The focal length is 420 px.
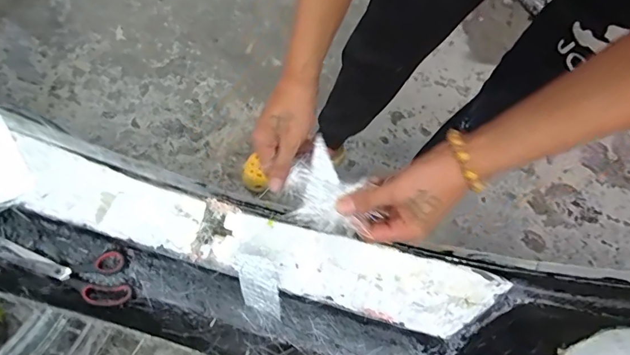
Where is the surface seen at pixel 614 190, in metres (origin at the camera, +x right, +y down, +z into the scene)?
(0.767, 0.035, 1.149)

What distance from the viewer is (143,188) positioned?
669mm

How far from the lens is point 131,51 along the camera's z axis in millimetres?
1194

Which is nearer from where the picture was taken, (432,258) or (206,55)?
(432,258)

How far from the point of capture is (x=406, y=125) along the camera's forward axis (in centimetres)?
116.8

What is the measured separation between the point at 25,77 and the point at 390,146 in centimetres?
102.9

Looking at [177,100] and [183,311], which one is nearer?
[183,311]

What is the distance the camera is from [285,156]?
1.512ft

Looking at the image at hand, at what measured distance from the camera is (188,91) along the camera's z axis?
1158 millimetres

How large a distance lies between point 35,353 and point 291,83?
596 mm

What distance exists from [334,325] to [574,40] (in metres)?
0.510

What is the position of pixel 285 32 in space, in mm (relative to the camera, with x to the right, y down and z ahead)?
(-94, -432, 1262)

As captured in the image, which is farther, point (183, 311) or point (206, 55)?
point (206, 55)

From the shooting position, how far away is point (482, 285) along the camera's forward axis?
0.639 m

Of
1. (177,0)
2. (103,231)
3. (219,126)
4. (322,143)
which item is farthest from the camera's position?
(177,0)

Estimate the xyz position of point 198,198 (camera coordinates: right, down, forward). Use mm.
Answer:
(-193, 35, 671)

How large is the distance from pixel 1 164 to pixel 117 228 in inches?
8.29

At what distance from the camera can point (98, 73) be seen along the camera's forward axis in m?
1.153

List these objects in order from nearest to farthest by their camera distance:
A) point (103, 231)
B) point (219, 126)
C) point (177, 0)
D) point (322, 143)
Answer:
point (322, 143) < point (103, 231) < point (219, 126) < point (177, 0)

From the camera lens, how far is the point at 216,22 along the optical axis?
128.1 cm

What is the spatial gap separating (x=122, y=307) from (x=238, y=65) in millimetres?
782

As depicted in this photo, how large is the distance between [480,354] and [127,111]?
1.001 metres

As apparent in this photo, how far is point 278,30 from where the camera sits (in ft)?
4.155
